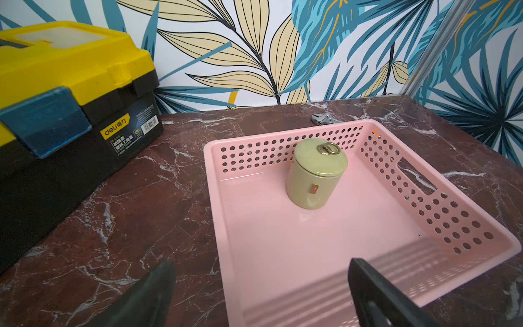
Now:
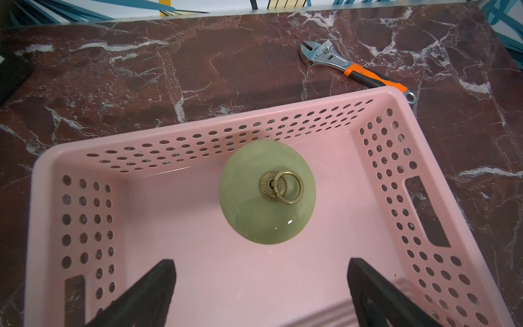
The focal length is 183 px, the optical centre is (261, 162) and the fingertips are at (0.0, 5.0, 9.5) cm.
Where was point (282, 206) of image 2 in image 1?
[330, 155]
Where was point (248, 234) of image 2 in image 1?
[315, 168]
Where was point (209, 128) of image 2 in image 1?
[280, 136]
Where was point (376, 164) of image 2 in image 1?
[377, 164]
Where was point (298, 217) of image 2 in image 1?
[340, 161]
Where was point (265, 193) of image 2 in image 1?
[320, 151]
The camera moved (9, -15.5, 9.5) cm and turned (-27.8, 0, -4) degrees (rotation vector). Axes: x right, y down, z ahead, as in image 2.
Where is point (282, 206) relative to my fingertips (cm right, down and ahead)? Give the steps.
In image 1: (330, 155)
Lens distortion: small
Without the rotation = (330, 155) rotated by (27.8, 0, 4) degrees = (344, 63)
Parallax in y = 63 - 206 = -143 px
Pixels from centre = 63 - 162 = -99 px
Depth = (focal length × move down - pixels from centre × move ahead) / parallax = (183 × (-15.5) - (-99) × 9.5) / (-143) = (-2836.5 - (-940.5)) / (-143) = -1896 / (-143) = 13.3 cm
Right of the camera ≈ 1.5 cm
Down from the camera ≈ 3.0 cm
From the fingertips = (right, down, depth) - fingertips = (1.5, 3.0, 13.3) - (0.0, 5.0, 9.5) = (1.5, -2.0, 3.8) cm
Between the fingers? no
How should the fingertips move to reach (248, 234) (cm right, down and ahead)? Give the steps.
In image 1: (315, 168)
Lens distortion: small
Without the rotation = (315, 168) rotated by (27.8, 0, 4) degrees = (323, 78)
Parallax in y = 78 - 234 = -156 px
Pixels from centre = 78 - 162 = -84 px
Depth = (focal length × move down - pixels from centre × move ahead) / parallax = (183 × (-15.5) - (-84) × 9.5) / (-156) = (-2836.5 - (-798)) / (-156) = -2038.5 / (-156) = 13.1 cm
Right of the camera ≈ -0.9 cm
Down from the camera ≈ 4.8 cm
From the fingertips = (right, down, depth) - fingertips = (-0.9, 4.8, 13.1) - (0.0, 5.0, 9.5) = (-0.9, -0.2, 3.6) cm
Between the fingers? no
